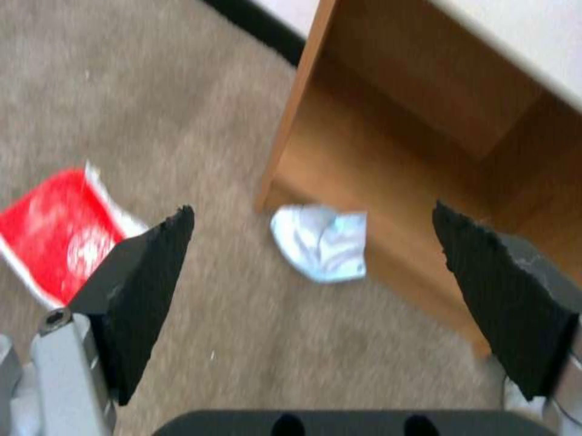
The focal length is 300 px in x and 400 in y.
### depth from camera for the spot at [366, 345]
40.8 cm from the camera.

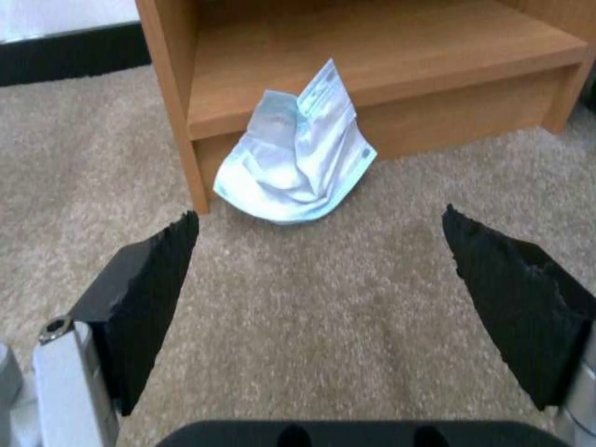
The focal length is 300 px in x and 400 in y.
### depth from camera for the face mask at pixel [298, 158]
26.9 cm from the camera.

